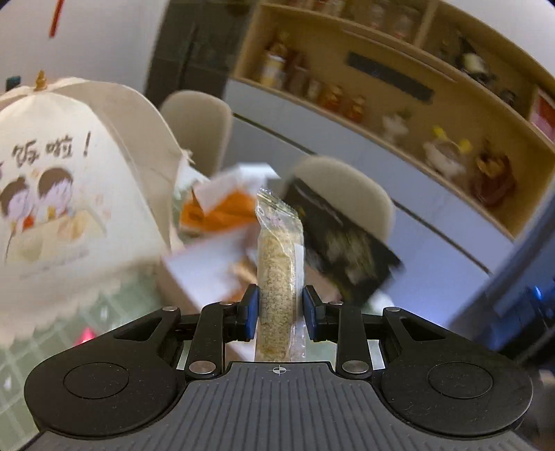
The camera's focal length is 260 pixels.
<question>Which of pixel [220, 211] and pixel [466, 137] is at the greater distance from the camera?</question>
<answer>Pixel [466, 137]</answer>
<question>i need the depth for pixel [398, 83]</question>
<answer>107.0 centimetres</answer>
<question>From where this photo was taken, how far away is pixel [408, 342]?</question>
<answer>6.7 centimetres</answer>
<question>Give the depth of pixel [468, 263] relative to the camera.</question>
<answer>97.0 centimetres</answer>
